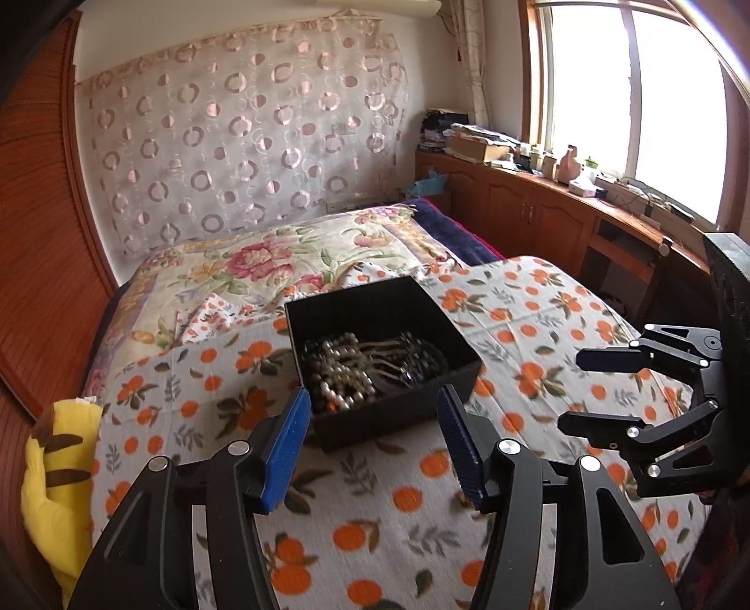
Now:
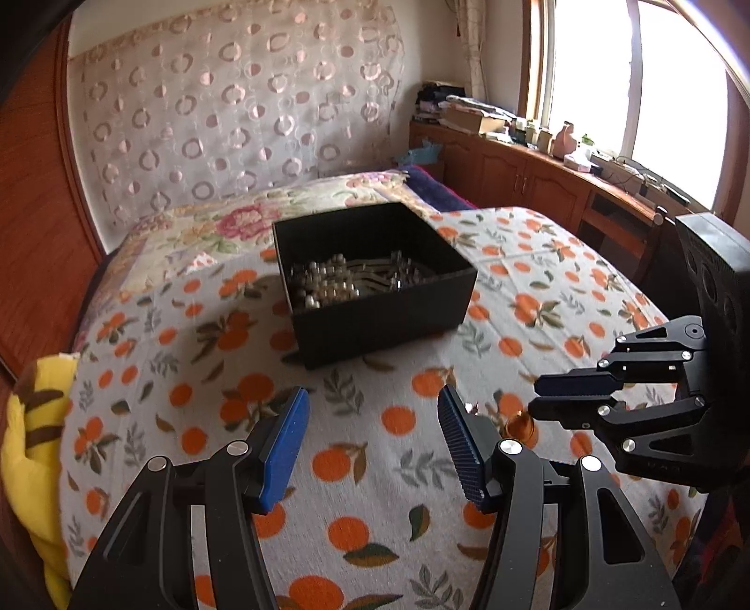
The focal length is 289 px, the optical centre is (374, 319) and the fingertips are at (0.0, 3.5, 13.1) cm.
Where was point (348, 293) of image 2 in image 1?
[361, 381]
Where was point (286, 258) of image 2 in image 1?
[298, 336]
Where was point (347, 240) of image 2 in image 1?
[358, 317]
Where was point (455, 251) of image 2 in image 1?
[464, 338]
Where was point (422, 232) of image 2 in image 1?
[431, 314]
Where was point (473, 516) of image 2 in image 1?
[469, 576]
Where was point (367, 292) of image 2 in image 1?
[379, 380]
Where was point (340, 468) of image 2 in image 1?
[356, 540]
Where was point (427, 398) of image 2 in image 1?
[434, 478]
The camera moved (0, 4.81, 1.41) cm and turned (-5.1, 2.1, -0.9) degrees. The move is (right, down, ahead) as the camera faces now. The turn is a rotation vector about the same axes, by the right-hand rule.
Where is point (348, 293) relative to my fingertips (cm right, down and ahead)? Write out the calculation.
Match in image 1: (361, 381)
Lens distortion: small
Without the rotation = (361, 381) rotated by (5.1, -2.1, 0.9) degrees = (350, 354)
Disparity in y = 354 - 293 = 61 px
Pixels from centre = 354 - 319 = 35 px
Depth = (focal length * move down - pixels from centre * move ahead) / disparity = (289 * 4.81 - 35 * 1.41) / 61 = (1390.09 - 49.35) / 61 = 1340.74 / 61 = 22.0 cm
Right of the camera = (x - centre x) * depth / focal length = (348 - 374) * 22.0 / 289 = -2.0 cm
Down from the camera = (y - centre y) * depth / focal length = (293 - 319) * 22.0 / 289 = -2.0 cm
From the fingertips = (right, down, depth) - fingertips = (-2.0, -2.0, 22.0) - (0.0, 3.5, 13.1) = (-2.0, -5.5, 8.9) cm
Between the fingers? no
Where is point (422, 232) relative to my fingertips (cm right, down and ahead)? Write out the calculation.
Match in image 1: (431, 314)
Lens distortion: too large to triangulate
Estimated depth ~ 24.3 cm
Right of the camera ~ 4.2 cm
Down from the camera ~ -7.7 cm
From the fingertips = (right, down, depth) - fingertips = (4.2, -7.7, 24.3) - (0.0, 3.5, 13.1) = (4.2, -11.2, 11.2) cm
Between the fingers? no
